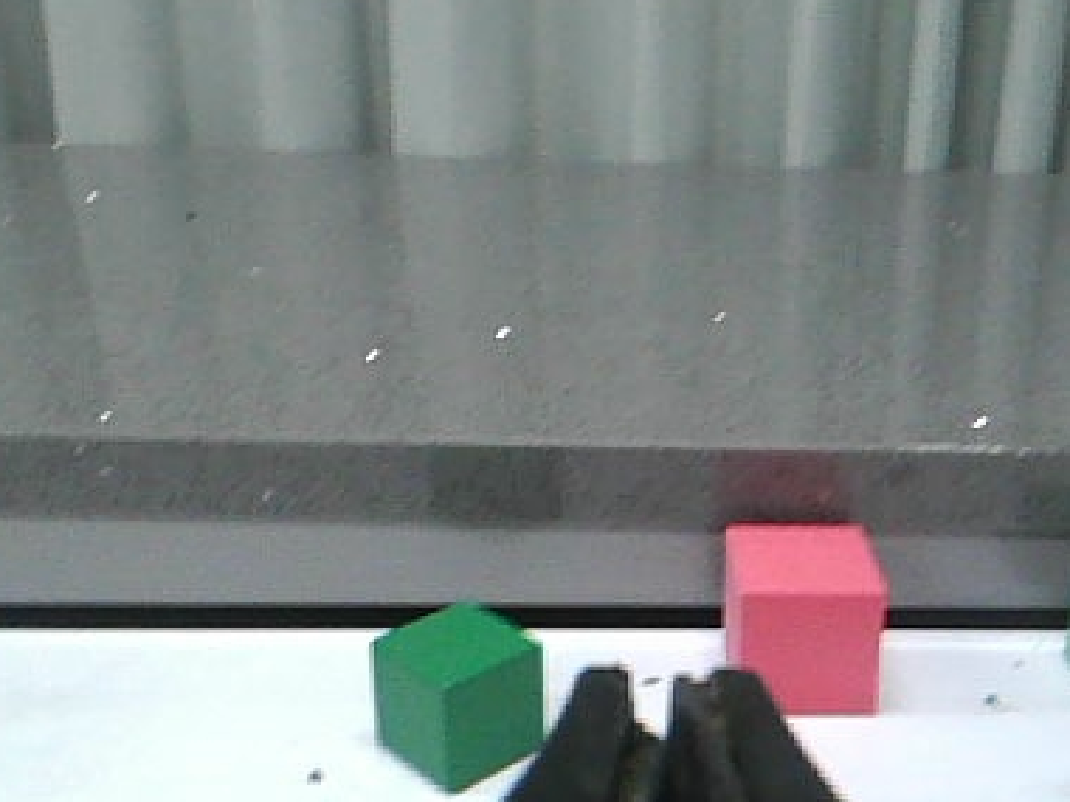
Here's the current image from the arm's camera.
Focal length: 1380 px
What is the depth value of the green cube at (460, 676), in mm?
510 millimetres
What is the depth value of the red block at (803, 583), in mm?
560 millimetres
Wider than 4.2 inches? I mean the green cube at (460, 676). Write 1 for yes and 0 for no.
0
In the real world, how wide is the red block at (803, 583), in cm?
6.3 centimetres
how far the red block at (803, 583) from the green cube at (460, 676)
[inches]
5.6 inches
